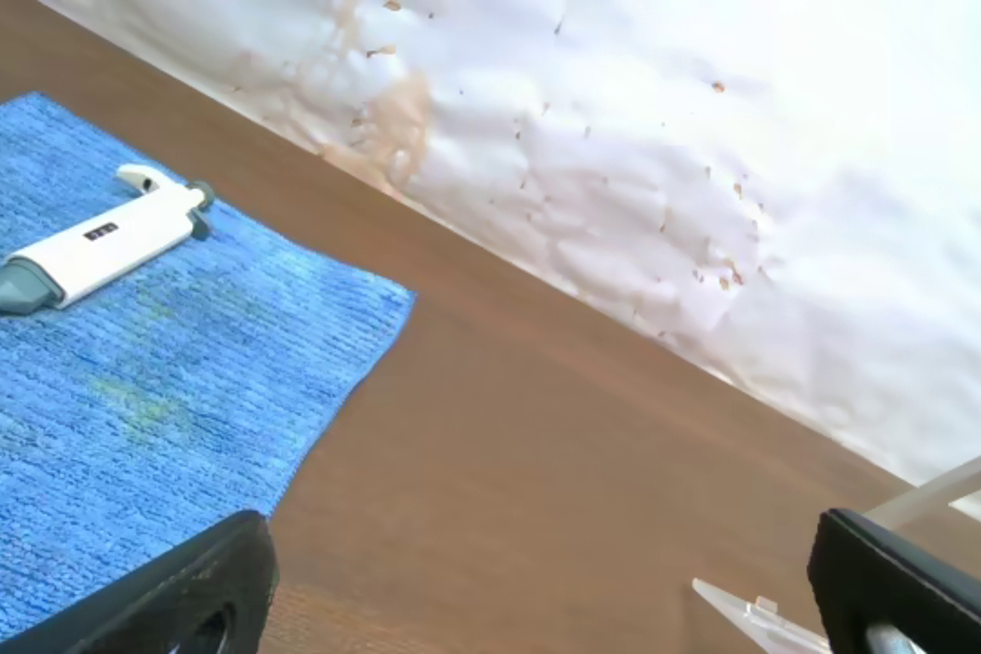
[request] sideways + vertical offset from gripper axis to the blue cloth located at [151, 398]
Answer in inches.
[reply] Shift 7.4 in to the left and 3.0 in down.
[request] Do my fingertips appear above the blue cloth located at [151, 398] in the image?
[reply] No.
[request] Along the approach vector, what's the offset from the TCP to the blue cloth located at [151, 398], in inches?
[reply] 5.8 in from the fingertips.
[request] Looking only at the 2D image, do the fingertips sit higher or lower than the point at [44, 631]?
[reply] In the 2D image, the fingertips appear higher than the point at [44, 631].
